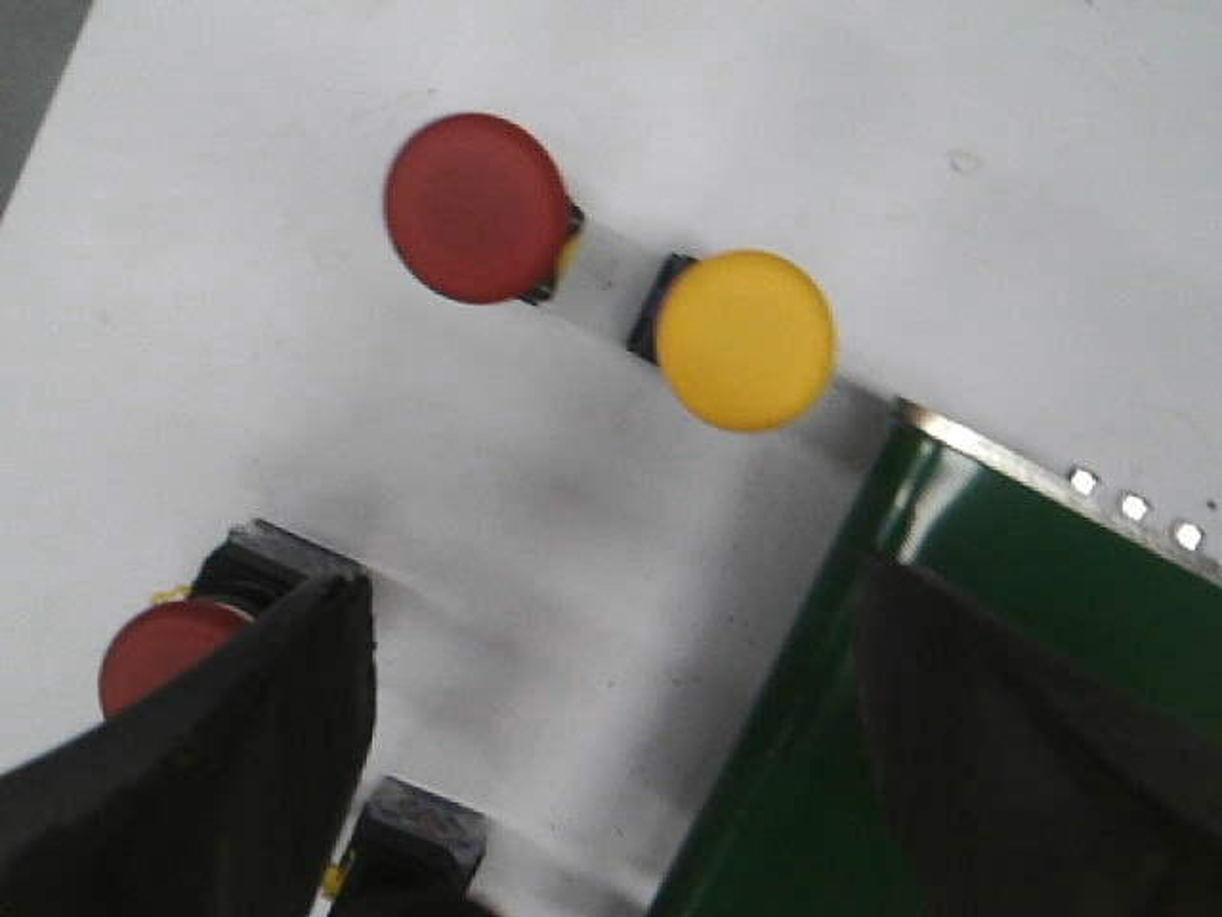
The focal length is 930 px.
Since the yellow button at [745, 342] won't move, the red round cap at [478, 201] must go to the right in the image to meet it.
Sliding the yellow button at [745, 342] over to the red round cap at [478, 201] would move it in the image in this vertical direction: up.
